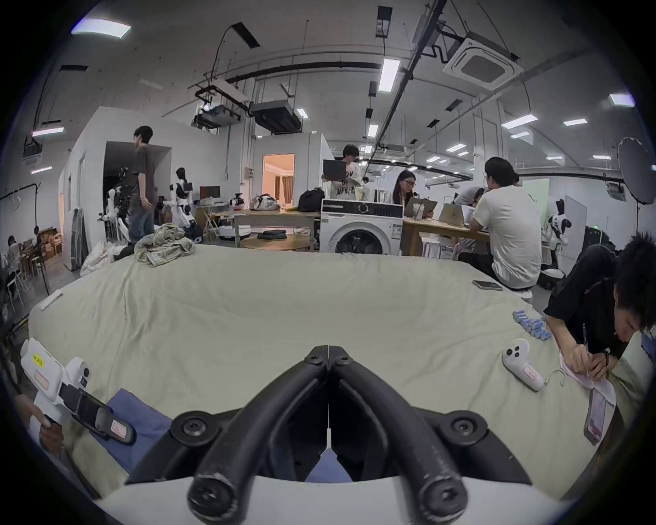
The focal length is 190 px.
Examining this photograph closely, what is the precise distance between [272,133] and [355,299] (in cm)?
689.8

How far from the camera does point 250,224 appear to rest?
160.8cm

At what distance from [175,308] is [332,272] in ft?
1.753

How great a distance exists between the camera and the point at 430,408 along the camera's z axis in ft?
0.677

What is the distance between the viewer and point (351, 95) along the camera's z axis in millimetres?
5479

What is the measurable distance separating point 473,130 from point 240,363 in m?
7.967

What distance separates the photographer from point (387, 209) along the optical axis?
4.185ft

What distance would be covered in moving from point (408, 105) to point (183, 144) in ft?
25.166

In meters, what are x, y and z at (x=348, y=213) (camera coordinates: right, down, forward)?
(0.140, -0.337, 1.306)

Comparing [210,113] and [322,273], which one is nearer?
[322,273]

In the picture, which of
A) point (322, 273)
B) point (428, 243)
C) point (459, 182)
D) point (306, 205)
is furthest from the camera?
point (459, 182)

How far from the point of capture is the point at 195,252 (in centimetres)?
89.1

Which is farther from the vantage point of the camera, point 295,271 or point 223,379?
point 295,271

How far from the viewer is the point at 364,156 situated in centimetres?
738.3

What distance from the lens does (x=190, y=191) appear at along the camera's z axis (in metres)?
2.985

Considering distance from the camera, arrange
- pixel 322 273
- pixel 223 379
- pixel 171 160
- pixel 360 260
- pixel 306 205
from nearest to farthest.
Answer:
pixel 223 379 → pixel 322 273 → pixel 360 260 → pixel 306 205 → pixel 171 160

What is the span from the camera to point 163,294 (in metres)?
0.451

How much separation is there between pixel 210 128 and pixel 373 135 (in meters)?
5.636

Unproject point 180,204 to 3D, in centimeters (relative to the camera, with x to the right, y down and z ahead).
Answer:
(-282.3, -111.8, 290.5)

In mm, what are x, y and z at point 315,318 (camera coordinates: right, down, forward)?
(-29, 127, 433)

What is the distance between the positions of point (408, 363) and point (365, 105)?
8.503 m

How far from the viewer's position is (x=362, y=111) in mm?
6098

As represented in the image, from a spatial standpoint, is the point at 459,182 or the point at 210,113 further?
the point at 459,182
